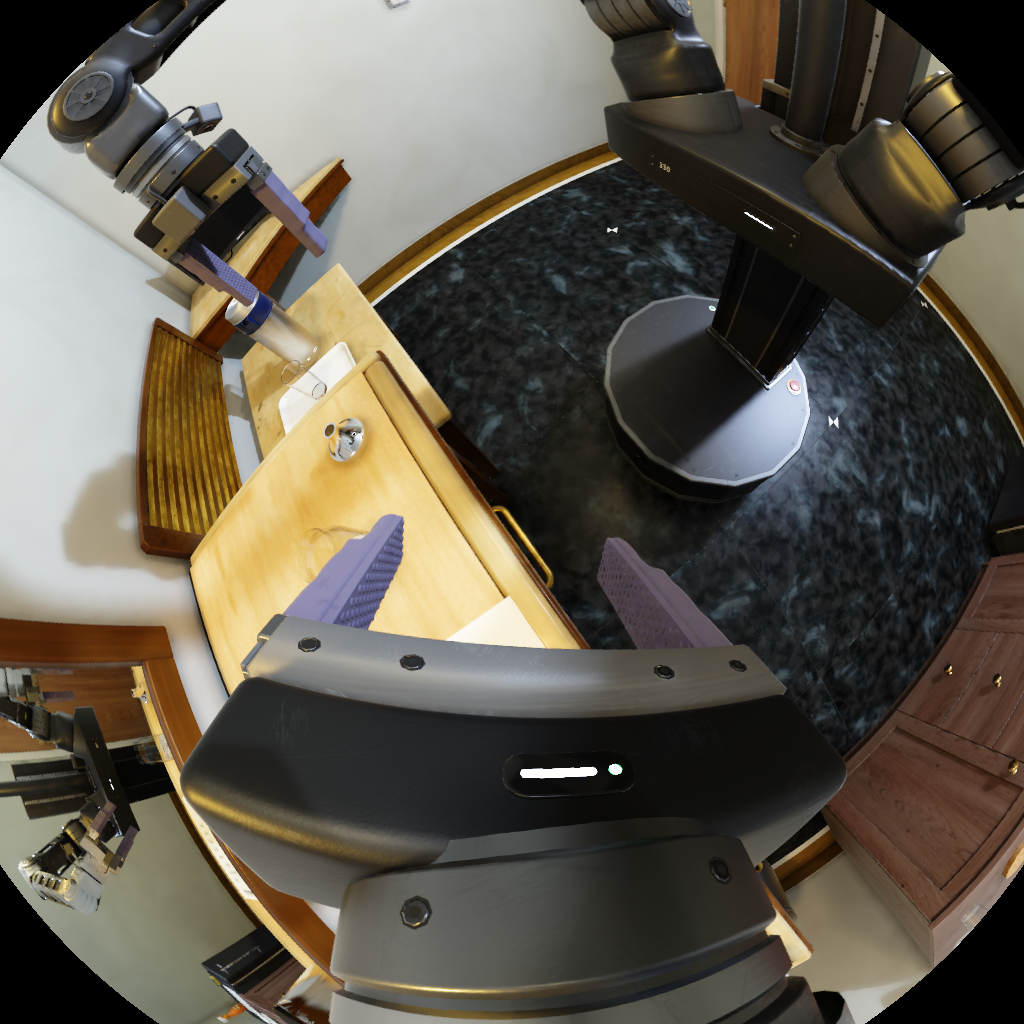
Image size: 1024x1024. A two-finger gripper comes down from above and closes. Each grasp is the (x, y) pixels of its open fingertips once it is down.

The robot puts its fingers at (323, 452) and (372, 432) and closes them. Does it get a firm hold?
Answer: No

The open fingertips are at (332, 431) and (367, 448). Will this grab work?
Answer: Yes

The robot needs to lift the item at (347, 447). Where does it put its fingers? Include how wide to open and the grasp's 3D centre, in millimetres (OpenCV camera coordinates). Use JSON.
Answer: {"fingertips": [[339, 412], [348, 468]], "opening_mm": 86, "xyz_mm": [-211, -91, 432]}

